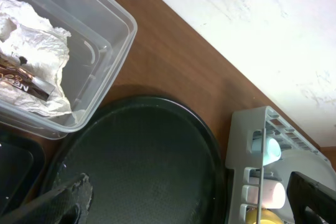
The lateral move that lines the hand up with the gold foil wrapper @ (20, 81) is 21 centimeters to the left.
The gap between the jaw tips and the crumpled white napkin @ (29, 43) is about 28 centimeters.
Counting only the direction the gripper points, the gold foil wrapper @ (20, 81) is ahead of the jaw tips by 17 centimeters.
